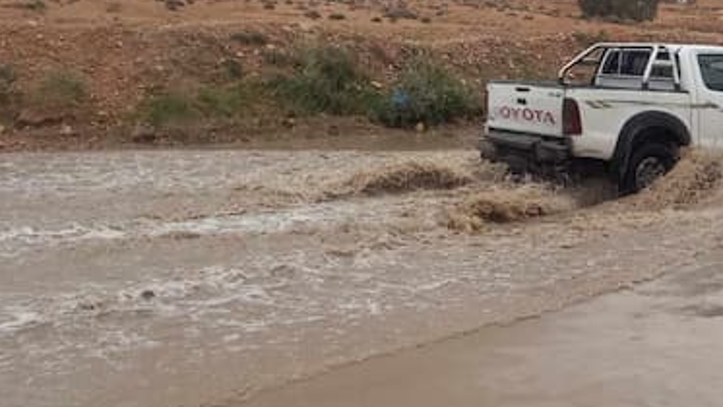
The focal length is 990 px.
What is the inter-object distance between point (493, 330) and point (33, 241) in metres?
4.27

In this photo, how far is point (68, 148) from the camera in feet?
48.5

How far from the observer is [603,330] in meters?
6.43

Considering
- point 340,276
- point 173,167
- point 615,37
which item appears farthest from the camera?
point 615,37

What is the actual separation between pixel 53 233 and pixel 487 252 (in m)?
3.78

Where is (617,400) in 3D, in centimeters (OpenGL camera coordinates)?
(138, -107, -524)

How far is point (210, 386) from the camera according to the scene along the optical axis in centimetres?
551

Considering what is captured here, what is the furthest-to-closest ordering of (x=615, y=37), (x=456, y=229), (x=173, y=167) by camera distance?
(x=615, y=37)
(x=173, y=167)
(x=456, y=229)

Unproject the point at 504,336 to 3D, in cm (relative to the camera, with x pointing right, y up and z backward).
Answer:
(93, -86, -635)

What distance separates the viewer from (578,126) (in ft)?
32.9

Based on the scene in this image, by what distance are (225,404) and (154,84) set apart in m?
12.2

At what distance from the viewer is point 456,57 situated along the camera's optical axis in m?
20.1

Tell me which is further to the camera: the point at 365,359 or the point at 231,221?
the point at 231,221

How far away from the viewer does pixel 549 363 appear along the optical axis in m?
5.80

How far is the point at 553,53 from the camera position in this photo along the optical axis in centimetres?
2212

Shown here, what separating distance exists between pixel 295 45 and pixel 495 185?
856cm

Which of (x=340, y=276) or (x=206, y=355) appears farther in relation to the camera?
(x=340, y=276)

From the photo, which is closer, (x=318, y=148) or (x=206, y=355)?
(x=206, y=355)

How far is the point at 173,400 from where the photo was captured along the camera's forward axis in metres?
5.33

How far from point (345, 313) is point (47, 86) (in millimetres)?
10518

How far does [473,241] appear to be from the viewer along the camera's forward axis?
29.2 feet

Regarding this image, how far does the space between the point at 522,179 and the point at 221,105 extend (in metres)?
7.11

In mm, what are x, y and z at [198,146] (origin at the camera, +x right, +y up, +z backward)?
(-2447, 873, -15337)
